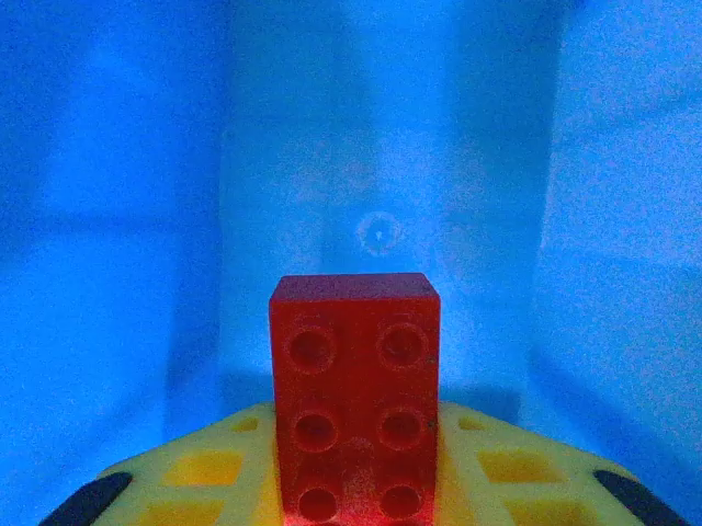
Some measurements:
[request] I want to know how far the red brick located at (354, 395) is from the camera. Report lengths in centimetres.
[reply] 8 centimetres
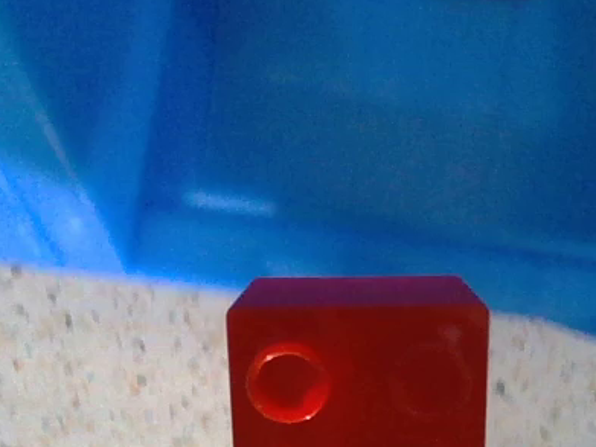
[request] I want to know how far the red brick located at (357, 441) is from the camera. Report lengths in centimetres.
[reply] 7 centimetres
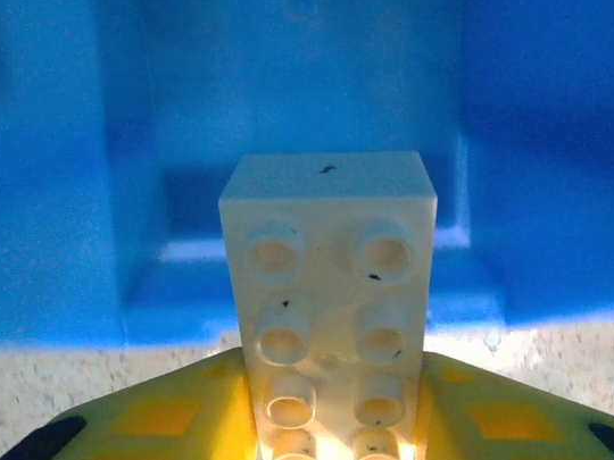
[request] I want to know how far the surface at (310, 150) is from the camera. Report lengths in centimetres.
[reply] 18 centimetres
